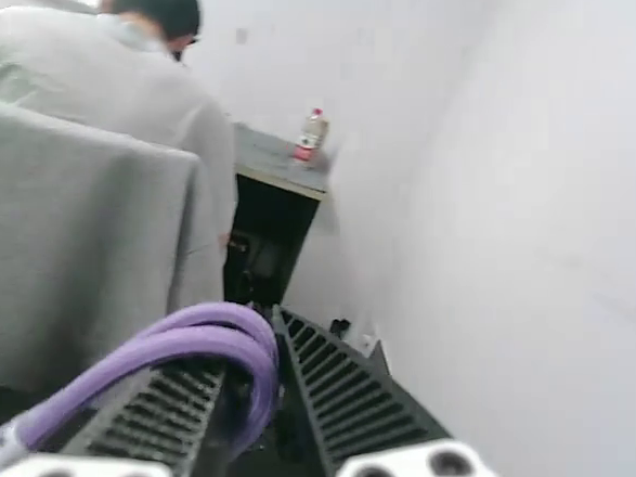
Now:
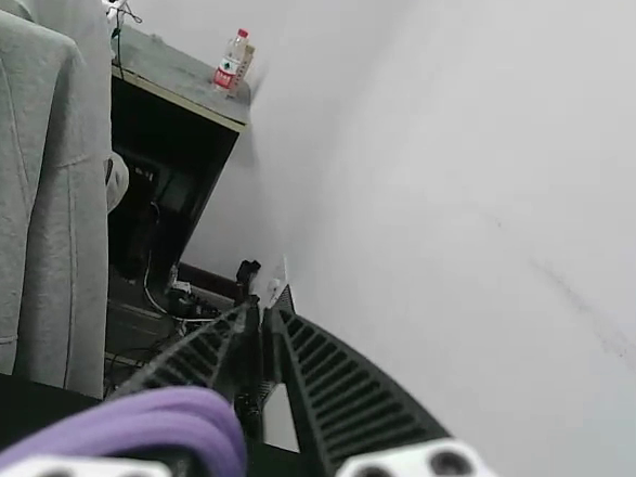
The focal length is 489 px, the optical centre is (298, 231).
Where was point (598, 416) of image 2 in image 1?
out of view
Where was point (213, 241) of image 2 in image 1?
[303, 302]
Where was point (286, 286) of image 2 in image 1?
[377, 342]
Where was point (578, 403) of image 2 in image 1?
out of view
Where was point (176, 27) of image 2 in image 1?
[258, 114]
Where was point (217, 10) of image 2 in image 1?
[293, 95]
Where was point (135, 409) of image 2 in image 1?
on the gripper
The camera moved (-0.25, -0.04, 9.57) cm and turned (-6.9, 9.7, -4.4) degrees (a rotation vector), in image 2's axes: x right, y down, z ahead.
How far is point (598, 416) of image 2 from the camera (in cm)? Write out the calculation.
Match in image 1: out of view, so can't triangulate
Estimated depth ≈ 46.5 cm
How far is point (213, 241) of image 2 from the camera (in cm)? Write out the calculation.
Match in image 1: (303, 302)
Lens distortion: small
Corrected for the turn = (303, 302) rotated by (6.9, -9.7, 4.4) degrees = (217, 240)
Disparity in x = 217 - 213 = 4 px, too small to triangulate
Estimated depth ≈ 179.7 cm
